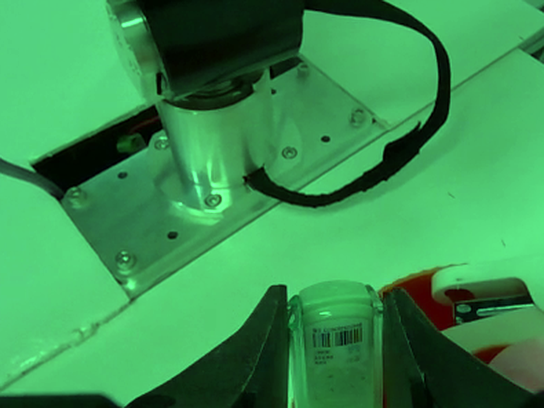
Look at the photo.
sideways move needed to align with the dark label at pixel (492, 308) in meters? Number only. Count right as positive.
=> 0.056
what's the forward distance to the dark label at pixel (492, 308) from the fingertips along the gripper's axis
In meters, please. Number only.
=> 0.025
